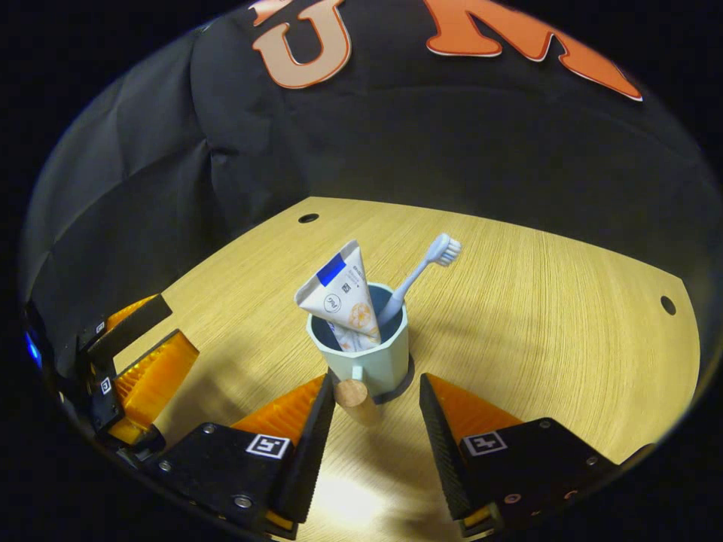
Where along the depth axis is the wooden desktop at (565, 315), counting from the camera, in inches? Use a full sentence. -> Measured from the camera, the wooden desktop at (565, 315) is 9.3 in away.
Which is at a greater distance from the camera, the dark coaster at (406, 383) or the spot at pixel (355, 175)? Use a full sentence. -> Between the dark coaster at (406, 383) and the spot at pixel (355, 175), the more distant from the lens is the spot at pixel (355, 175).
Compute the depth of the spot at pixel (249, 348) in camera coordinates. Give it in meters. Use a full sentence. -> Relative to the camera, the spot at pixel (249, 348) sits at a depth of 0.280 m.
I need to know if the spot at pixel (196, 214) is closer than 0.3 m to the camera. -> No.
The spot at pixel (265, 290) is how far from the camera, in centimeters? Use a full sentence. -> The estimated depth of the spot at pixel (265, 290) from the camera is 37.4 cm.
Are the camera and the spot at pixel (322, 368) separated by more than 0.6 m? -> No.
